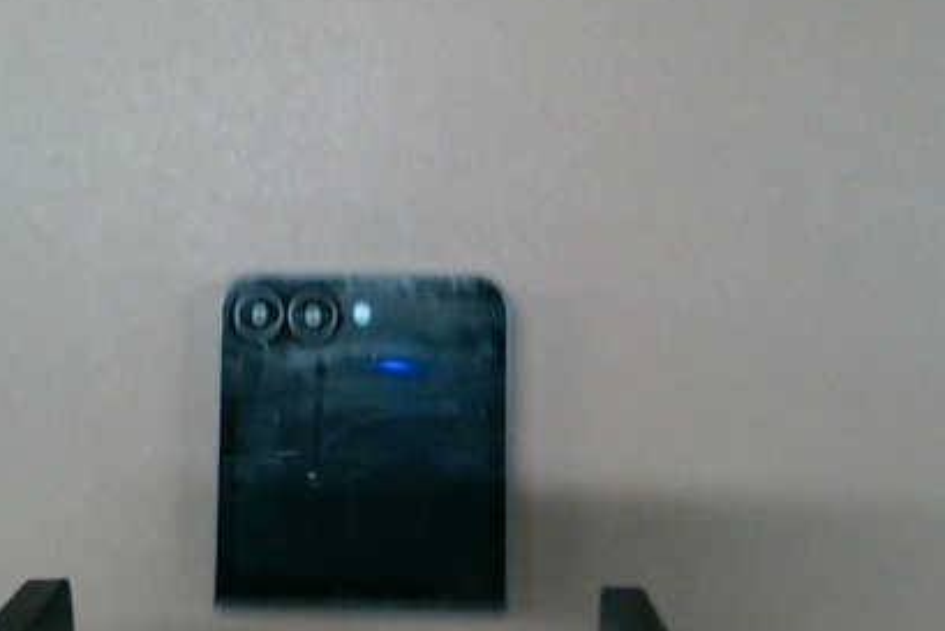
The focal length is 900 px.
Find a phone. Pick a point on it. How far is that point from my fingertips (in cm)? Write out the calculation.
Where the fingertips would meet: at (344, 609), depth ~ 16.4 cm
Phone: at (363, 474), depth ~ 22.0 cm
Ahead = object depth - fingertip depth = 22.0 - 16.4 = 5.6 cm
Right of the fingertips ~ 0.1 cm
Down from the fingertips ~ -1.3 cm
Distance = sqrt(ahead**2 + right**2 + down**2) = sqrt(5.6**2 + 0.1**2 + (-1.3)**2) = 5.7 cm
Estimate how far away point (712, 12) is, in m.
0.24
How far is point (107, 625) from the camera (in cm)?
23.0
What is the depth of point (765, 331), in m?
0.23
